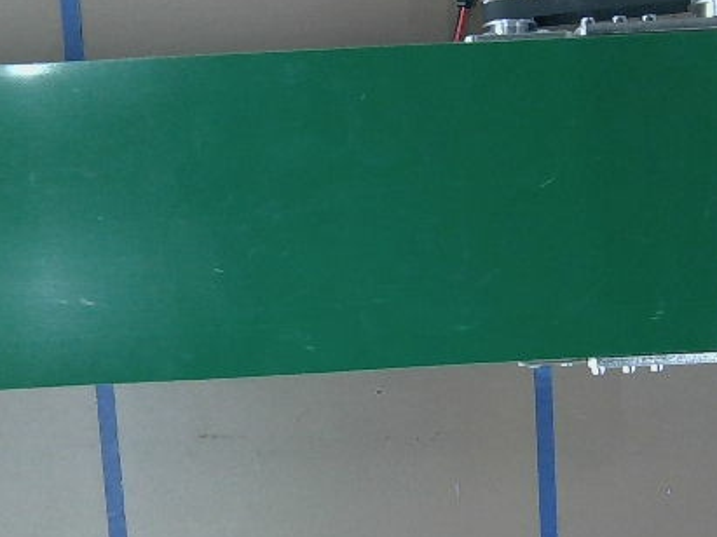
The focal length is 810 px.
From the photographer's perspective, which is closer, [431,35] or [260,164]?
[260,164]

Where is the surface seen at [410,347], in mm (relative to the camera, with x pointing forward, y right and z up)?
(383, 25, -38)

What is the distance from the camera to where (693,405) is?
17.62 inches

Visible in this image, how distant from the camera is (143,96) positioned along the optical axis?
0.382m

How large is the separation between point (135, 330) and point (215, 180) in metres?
0.081

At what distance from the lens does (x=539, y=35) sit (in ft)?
1.282

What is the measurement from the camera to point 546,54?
1.218 feet

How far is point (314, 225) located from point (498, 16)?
5.32 inches

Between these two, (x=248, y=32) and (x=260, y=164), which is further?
(x=248, y=32)

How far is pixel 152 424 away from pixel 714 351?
0.302 m

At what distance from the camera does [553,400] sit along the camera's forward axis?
1.477 ft

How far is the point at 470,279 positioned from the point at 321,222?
7.5 centimetres

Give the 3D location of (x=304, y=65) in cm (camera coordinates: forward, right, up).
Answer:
(37.7, -2.5, 9.3)

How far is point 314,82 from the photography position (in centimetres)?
37.7

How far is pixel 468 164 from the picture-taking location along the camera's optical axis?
0.378 meters

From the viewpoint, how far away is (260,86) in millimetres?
379

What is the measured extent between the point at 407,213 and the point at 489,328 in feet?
0.221

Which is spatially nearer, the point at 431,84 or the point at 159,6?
the point at 431,84

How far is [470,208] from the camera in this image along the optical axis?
1.245ft

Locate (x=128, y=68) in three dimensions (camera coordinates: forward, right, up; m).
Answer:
(0.381, -0.105, 0.091)

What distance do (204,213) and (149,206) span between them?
0.026 metres
